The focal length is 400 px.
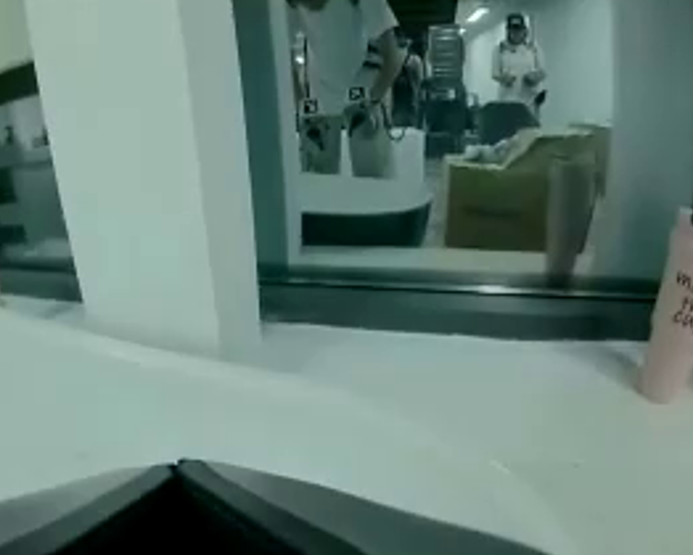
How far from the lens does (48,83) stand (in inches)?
13.78

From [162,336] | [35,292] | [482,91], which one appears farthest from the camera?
[482,91]

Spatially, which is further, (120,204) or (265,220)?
(265,220)

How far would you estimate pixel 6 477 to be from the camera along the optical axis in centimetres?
47.4

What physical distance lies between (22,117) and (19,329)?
0.860 m

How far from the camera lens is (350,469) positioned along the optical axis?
0.432 m

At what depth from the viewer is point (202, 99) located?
0.394m

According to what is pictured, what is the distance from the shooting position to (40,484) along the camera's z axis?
482 mm

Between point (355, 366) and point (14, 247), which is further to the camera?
point (14, 247)

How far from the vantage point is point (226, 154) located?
0.467 meters

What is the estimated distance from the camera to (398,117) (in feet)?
3.325

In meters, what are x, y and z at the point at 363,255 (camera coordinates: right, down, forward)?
(0.042, -0.054, 1.014)

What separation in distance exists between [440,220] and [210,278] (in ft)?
2.708

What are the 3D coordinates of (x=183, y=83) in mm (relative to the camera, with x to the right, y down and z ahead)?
(-152, -202, 359)

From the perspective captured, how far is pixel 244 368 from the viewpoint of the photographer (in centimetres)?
44.7

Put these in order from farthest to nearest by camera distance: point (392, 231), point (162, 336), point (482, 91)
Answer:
1. point (392, 231)
2. point (482, 91)
3. point (162, 336)

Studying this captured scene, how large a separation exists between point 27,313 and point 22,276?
6.54 inches

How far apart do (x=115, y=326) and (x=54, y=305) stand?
0.438 metres

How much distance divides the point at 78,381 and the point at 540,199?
1082mm

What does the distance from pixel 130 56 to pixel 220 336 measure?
13.71 inches

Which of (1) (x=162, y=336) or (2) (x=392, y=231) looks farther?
(2) (x=392, y=231)

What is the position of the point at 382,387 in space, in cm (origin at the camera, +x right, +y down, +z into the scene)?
(5.7, 16.2, 61.6)

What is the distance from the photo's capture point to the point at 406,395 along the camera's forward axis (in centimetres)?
60.5
